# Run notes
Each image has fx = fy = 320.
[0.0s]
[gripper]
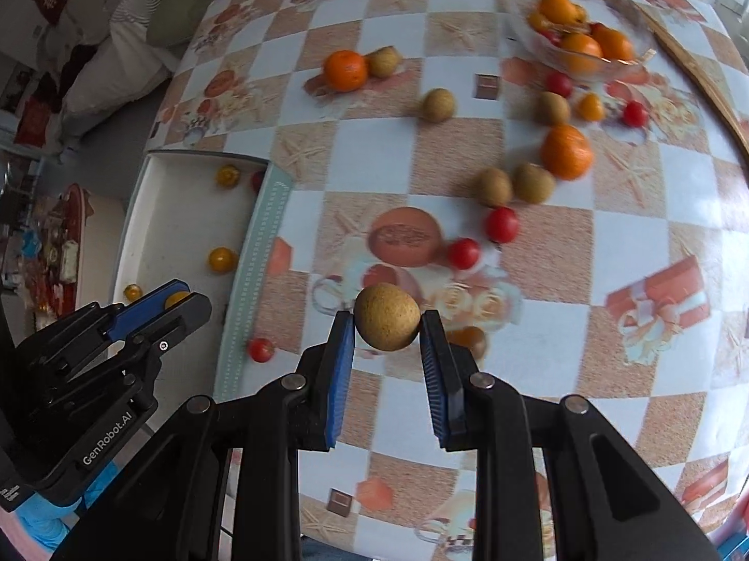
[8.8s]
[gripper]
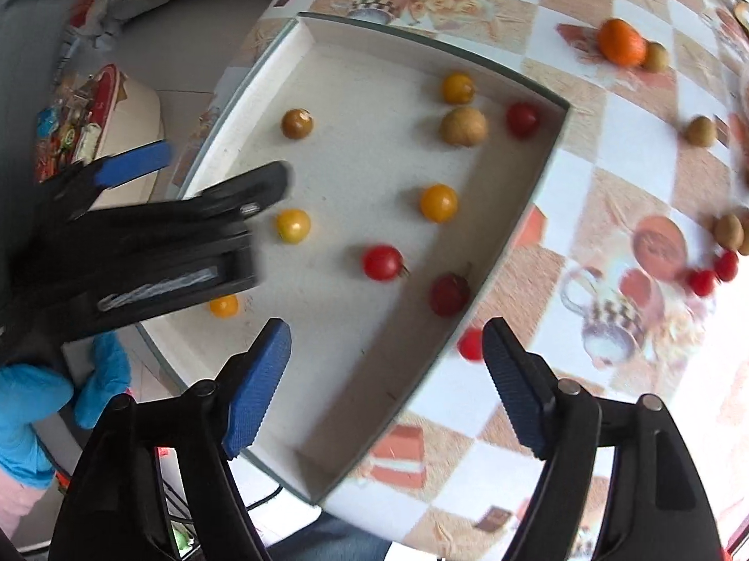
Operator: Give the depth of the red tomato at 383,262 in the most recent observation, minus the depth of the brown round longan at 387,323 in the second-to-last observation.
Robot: 66 mm
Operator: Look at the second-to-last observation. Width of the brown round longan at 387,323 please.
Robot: ~23 mm
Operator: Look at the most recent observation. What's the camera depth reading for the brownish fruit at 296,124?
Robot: ~197 mm
